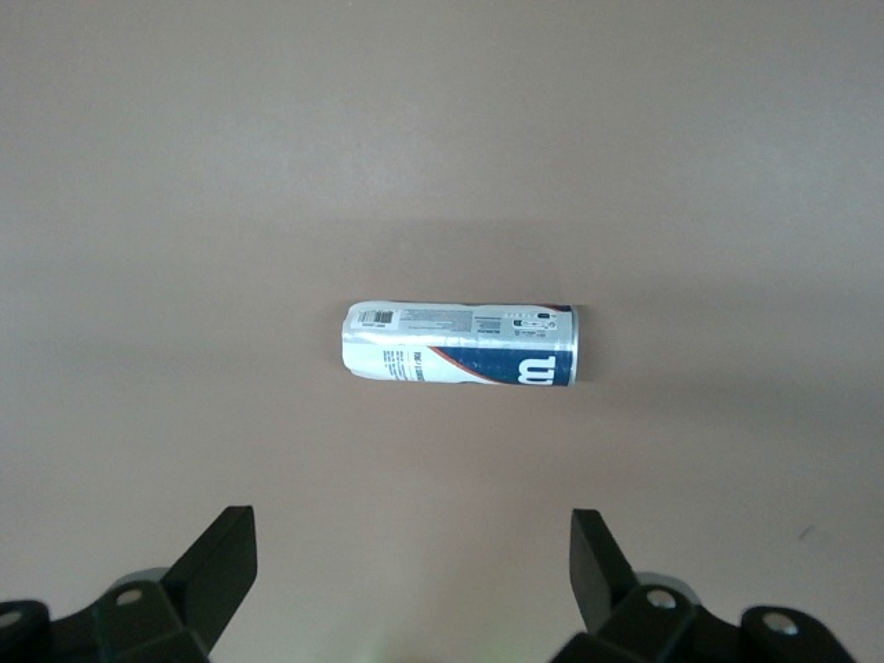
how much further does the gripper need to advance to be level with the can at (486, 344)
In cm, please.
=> 30.4cm
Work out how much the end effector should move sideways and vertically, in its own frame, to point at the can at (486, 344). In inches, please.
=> right by 1.8in, up by 1.2in
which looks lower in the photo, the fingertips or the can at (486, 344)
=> the fingertips
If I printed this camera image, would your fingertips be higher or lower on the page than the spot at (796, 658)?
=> higher
